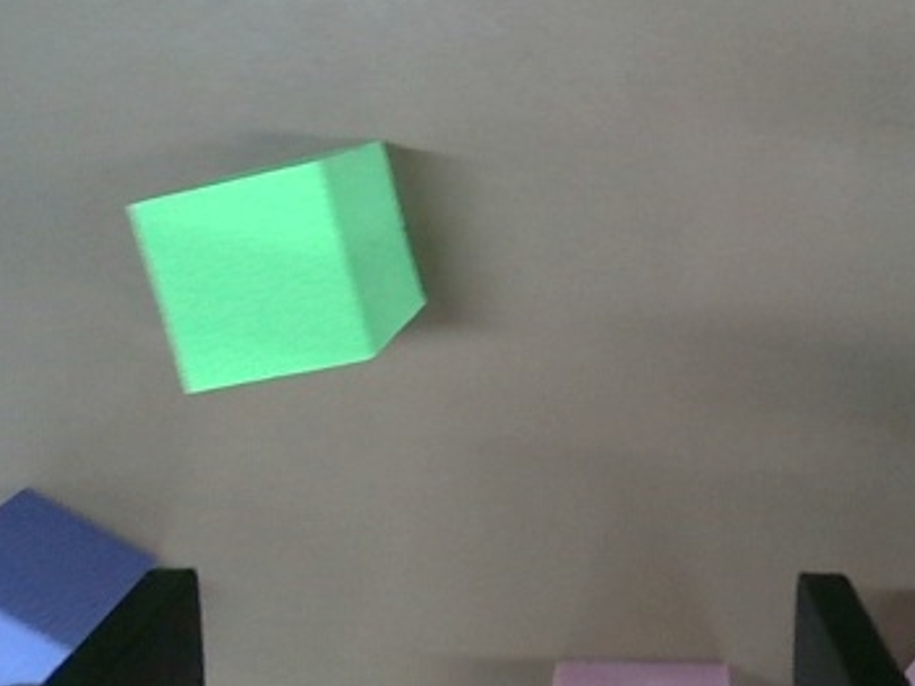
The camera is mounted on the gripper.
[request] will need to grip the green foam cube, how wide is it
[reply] 81 millimeters.
